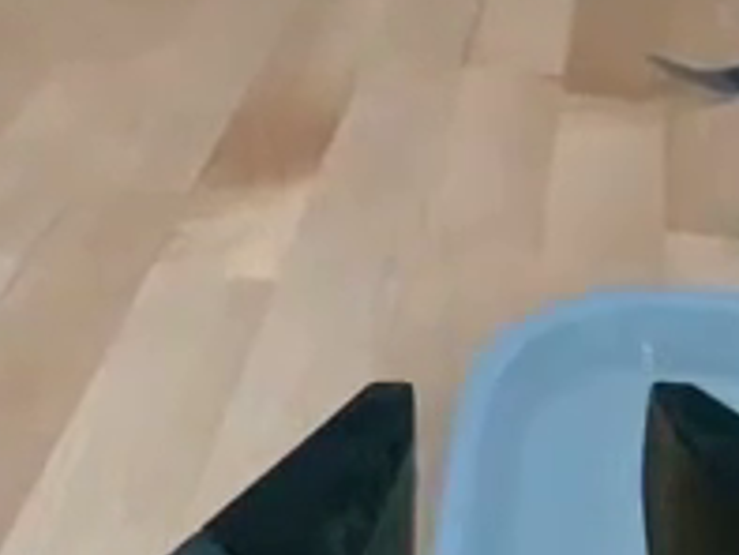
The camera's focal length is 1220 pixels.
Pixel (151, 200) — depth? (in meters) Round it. 0.50 meters.
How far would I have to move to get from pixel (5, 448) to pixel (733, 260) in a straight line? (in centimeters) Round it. Somewhere around 27 centimeters.
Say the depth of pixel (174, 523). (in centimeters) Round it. It's roughly 37 centimeters from the lens.
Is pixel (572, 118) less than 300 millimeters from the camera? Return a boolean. False
